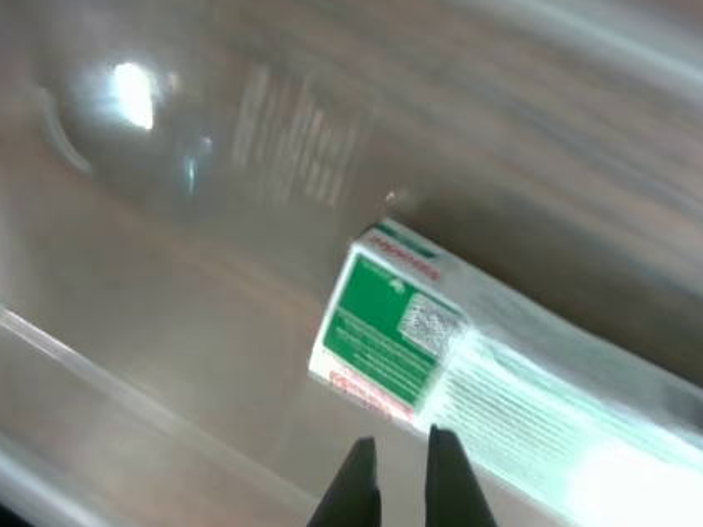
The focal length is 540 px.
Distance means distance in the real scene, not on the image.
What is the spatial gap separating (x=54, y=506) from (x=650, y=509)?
0.340 metres

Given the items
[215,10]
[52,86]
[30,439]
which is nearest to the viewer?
[215,10]

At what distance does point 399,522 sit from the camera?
0.230 meters

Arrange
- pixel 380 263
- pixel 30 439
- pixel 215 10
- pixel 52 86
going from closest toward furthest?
pixel 380 263 < pixel 215 10 < pixel 52 86 < pixel 30 439

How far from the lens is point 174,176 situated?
0.661ft

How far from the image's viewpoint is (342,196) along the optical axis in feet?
0.583

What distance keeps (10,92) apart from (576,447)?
0.774 feet

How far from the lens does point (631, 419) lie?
5.06 inches

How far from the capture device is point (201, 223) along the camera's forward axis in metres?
0.205

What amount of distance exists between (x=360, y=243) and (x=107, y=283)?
14.0 centimetres

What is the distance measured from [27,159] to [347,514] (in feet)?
0.724

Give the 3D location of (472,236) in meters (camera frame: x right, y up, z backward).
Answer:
(0.038, 0.008, -0.166)

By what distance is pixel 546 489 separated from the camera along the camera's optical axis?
14.6cm

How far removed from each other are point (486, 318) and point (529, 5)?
8.1 centimetres

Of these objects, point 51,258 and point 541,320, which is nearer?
point 541,320

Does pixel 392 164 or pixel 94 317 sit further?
pixel 94 317

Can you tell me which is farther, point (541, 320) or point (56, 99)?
point (56, 99)

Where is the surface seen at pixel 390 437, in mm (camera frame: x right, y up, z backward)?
(16, -68, -212)

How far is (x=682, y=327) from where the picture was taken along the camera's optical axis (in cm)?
15.1

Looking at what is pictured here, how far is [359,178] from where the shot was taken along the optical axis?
0.567 ft

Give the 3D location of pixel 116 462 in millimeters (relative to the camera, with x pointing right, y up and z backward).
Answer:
(-124, -106, -294)

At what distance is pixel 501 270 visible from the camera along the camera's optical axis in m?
0.166

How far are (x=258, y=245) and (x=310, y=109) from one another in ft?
0.178
